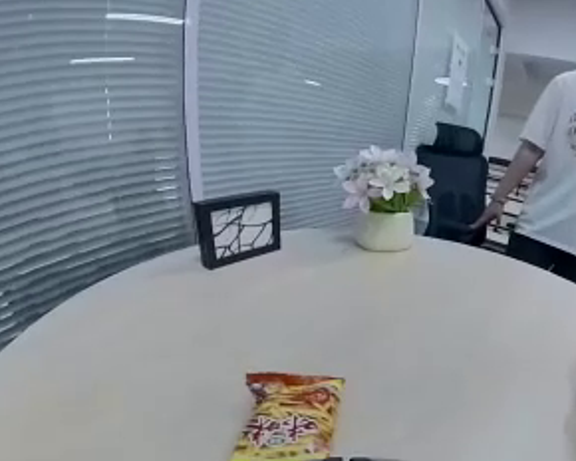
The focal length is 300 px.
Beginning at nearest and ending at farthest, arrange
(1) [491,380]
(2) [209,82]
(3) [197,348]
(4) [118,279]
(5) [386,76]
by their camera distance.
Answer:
1. (1) [491,380]
2. (3) [197,348]
3. (4) [118,279]
4. (2) [209,82]
5. (5) [386,76]

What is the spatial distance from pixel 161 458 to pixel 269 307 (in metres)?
0.230

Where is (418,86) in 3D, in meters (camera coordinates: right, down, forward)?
(0.602, -0.739, 1.396)

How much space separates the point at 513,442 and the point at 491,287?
320 millimetres

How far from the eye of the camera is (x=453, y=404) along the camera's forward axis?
20.3cm

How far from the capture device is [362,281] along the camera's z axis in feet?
1.479

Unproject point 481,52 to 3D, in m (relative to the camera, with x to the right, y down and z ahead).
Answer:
(1.421, -1.509, 2.035)

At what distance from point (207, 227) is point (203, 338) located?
21.8 cm

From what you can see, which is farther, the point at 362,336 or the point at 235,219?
the point at 235,219

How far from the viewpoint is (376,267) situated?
0.502 meters

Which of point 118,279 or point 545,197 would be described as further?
point 545,197

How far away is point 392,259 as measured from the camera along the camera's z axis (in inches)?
21.27

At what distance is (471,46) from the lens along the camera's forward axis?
71.80 inches

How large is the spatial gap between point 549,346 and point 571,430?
0.140 m

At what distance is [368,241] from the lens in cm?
58.1

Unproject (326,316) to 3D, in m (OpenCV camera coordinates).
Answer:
(0.046, 0.105, 0.356)

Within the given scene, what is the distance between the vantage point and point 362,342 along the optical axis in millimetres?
300

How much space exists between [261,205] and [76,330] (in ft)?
1.147

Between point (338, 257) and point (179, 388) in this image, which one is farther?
point (338, 257)

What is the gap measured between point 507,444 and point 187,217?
0.743 metres

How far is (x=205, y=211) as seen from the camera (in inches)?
19.35

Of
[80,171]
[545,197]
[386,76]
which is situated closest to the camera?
[80,171]

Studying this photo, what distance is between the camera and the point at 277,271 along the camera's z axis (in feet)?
1.620
